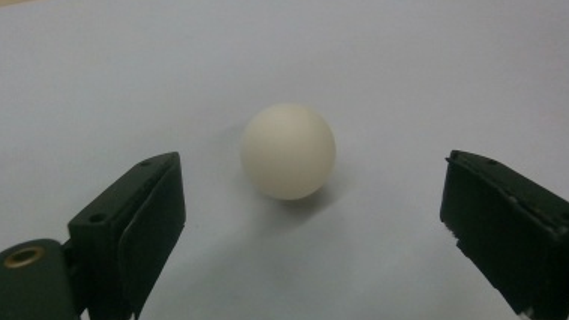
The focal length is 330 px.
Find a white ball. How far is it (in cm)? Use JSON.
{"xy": [289, 144], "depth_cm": 12.2}
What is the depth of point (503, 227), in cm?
6.2
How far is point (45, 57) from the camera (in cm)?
18.6
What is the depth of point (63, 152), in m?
0.152
